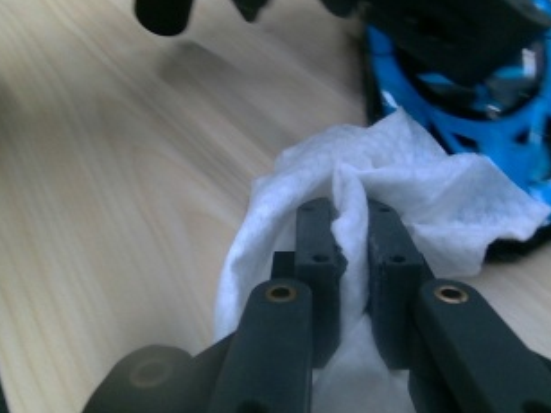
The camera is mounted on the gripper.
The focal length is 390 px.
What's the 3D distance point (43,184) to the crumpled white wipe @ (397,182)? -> 14.0 centimetres
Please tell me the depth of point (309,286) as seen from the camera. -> 7.2 centimetres
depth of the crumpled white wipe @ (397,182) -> 9.1 centimetres
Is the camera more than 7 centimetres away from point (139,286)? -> Yes
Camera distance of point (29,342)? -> 12.6 centimetres
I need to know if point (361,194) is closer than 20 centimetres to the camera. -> Yes
